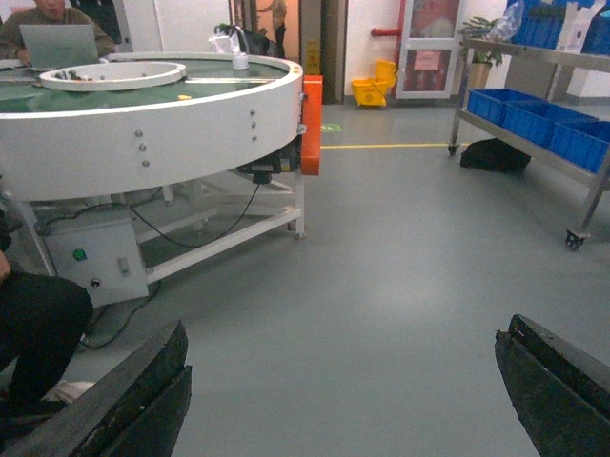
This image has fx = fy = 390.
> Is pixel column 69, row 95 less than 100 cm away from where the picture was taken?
no
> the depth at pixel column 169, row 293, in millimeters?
1685 mm
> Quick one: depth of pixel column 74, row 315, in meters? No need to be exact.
0.94 m
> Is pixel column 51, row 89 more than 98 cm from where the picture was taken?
yes
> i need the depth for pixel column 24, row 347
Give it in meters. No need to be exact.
0.88 m
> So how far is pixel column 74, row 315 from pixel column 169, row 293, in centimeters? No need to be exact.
75 cm
